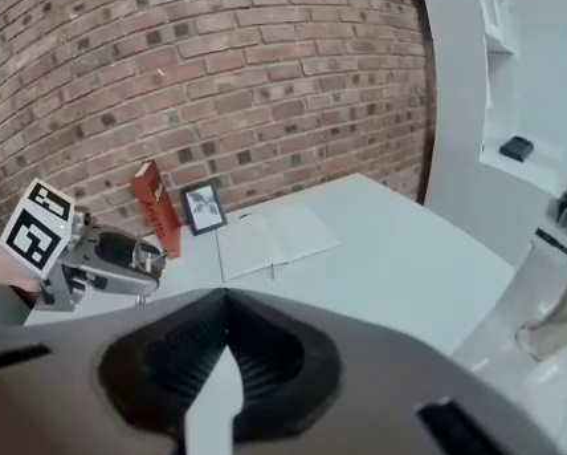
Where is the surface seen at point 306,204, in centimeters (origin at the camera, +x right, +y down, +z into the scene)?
(7.4, -7.0, 64.3)

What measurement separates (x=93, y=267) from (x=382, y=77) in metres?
0.991

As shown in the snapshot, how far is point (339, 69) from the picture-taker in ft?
1.845

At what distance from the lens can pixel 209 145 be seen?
1.735 feet

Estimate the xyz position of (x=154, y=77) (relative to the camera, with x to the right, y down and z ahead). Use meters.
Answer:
(-0.325, -0.392, 0.361)

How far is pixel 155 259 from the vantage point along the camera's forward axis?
0.797 ft

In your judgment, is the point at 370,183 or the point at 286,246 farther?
the point at 370,183

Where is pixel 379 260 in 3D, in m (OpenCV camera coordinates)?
(0.207, 0.074, 0.436)

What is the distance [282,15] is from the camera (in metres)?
0.401

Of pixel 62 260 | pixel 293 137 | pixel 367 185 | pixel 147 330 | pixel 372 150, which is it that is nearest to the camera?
pixel 147 330

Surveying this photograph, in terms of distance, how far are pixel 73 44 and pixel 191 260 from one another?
695 millimetres

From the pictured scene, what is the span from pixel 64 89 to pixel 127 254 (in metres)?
0.532

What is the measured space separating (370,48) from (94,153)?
3.300 feet

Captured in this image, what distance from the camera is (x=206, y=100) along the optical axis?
455 mm

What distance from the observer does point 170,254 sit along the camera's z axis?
484 millimetres

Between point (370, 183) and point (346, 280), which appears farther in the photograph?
point (370, 183)

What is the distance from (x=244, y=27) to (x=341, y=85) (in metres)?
0.374

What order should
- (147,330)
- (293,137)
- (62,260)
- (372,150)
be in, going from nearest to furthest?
1. (147,330)
2. (62,260)
3. (293,137)
4. (372,150)

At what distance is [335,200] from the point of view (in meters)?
0.644

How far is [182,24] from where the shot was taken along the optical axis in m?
0.313

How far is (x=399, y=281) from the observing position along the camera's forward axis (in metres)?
0.386

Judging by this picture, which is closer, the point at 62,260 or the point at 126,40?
the point at 62,260

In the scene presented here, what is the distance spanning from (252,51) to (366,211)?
56.0 centimetres
